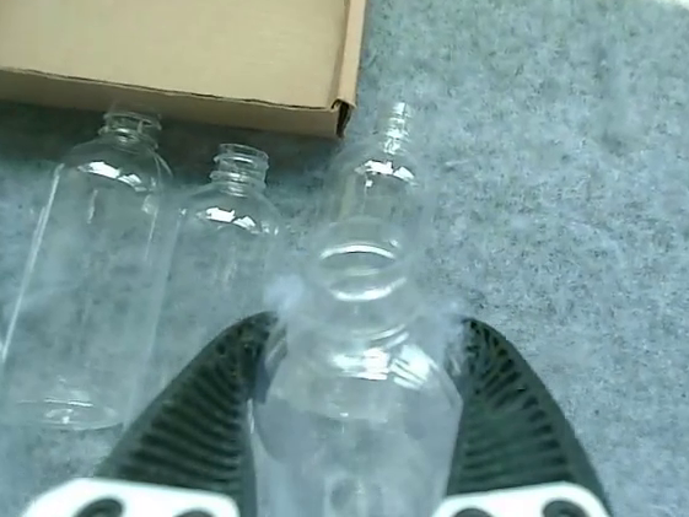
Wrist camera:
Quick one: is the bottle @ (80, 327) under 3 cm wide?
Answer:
No.
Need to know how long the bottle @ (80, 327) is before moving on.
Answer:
11.6 cm.
